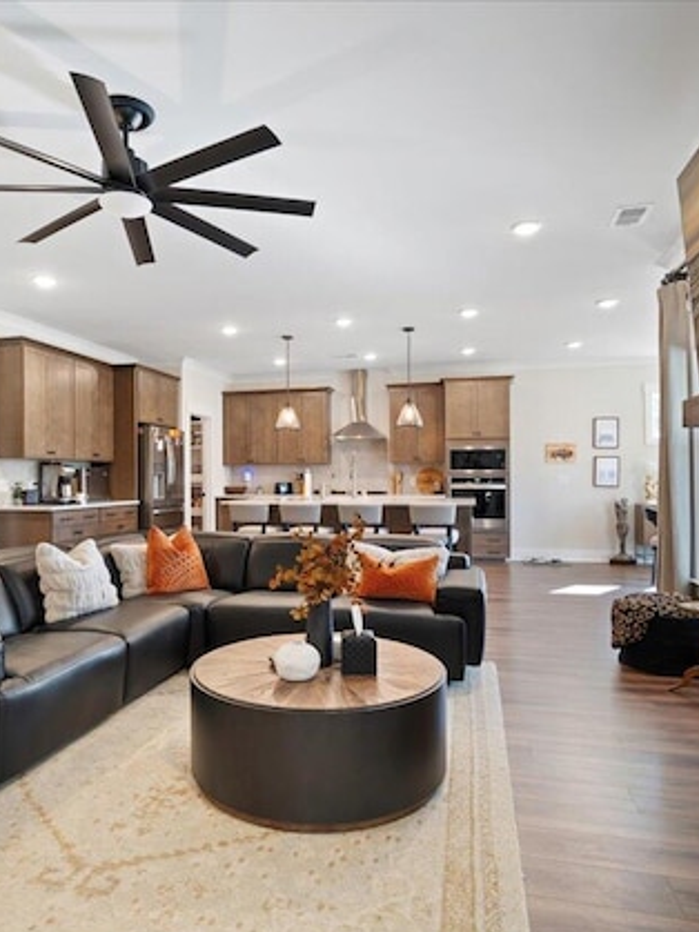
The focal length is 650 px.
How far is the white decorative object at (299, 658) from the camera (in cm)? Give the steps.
Edges: (270, 661), (321, 661)
Actual span ≈ 19.8 cm
Apparent span = 321 − 270 = 51 px
Depth = focal length × actual span / apparent span = 650 × 19.8 / 51 = 252.4 cm
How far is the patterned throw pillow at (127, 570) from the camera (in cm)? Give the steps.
Edges: (126, 542), (126, 599)
Actual span ≈ 38.5 cm
Apparent span = 599 − 542 = 57 px
Depth = focal length × actual span / apparent span = 650 × 38.5 / 57 = 439.0 cm
